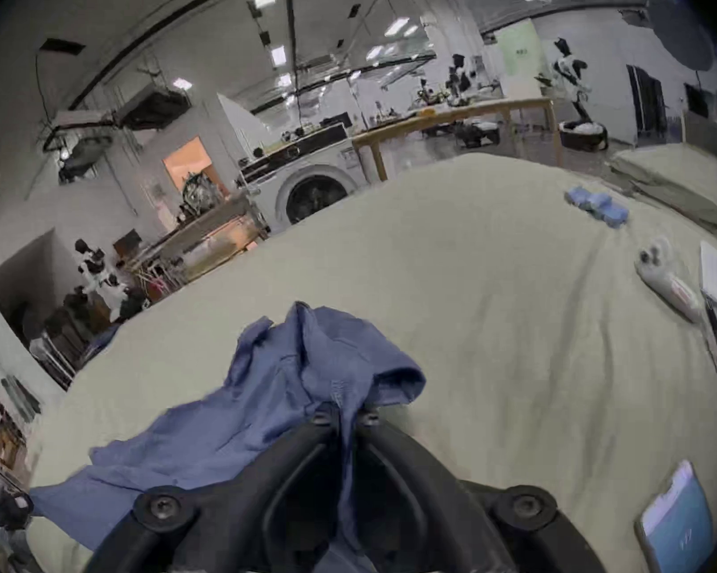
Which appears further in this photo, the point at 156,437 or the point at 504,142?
the point at 504,142

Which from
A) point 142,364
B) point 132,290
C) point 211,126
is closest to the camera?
point 142,364

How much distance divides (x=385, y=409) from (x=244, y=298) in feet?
1.44

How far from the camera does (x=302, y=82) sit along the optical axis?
235.09 inches

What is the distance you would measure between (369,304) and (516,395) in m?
0.23

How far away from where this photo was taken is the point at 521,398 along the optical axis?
18.1 centimetres

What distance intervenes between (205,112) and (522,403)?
6936mm

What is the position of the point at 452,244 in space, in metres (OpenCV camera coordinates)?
(0.161, -0.072, 0.410)

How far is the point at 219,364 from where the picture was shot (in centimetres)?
37.9

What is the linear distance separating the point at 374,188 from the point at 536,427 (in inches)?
33.60

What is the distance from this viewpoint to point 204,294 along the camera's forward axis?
0.68 m

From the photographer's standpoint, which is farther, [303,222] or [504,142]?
[504,142]

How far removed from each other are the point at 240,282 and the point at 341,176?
2.914 feet

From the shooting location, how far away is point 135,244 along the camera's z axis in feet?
12.85

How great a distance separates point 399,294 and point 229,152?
636.5cm

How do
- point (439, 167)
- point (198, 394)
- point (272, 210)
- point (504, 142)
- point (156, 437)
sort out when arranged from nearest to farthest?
point (156, 437) → point (198, 394) → point (439, 167) → point (272, 210) → point (504, 142)

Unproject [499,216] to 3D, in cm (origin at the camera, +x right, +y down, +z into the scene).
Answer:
(27.0, -13.5, 42.7)

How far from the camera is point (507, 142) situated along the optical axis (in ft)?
10.82

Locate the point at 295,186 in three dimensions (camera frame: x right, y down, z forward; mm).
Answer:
(-330, -535, 1253)

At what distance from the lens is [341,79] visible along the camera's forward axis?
6104mm

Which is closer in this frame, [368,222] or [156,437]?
[156,437]

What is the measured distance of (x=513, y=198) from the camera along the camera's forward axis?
0.46m

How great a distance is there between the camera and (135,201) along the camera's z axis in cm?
410.7
